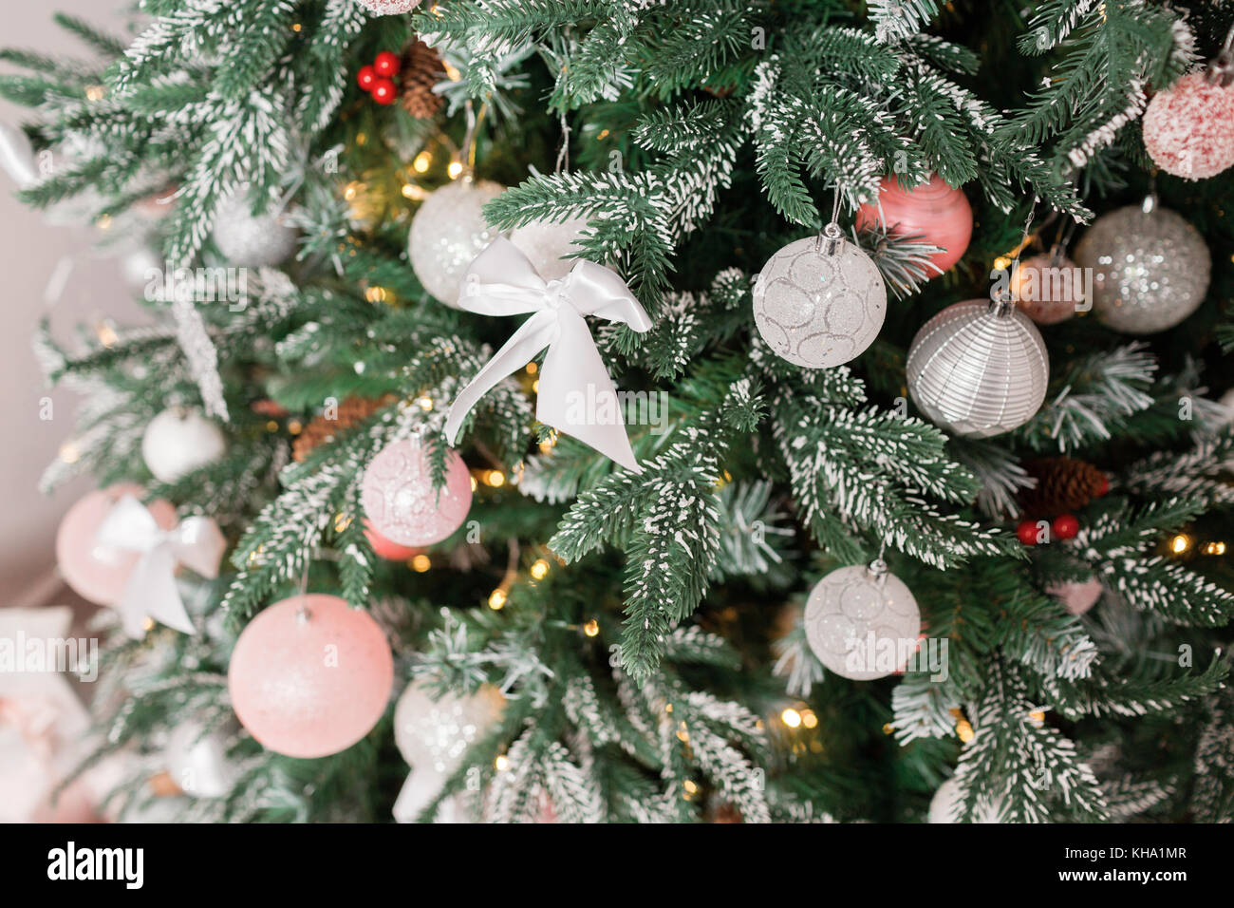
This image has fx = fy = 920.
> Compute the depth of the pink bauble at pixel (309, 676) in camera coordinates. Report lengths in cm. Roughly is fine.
approximately 47 centimeters
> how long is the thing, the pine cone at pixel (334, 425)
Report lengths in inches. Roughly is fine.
approximately 3 inches
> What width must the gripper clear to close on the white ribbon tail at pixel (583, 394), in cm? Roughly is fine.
approximately 3 centimeters
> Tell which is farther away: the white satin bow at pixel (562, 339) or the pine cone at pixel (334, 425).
the pine cone
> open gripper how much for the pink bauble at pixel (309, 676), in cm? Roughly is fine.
approximately 8 centimeters
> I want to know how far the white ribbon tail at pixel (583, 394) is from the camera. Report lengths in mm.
approximately 372 millimeters
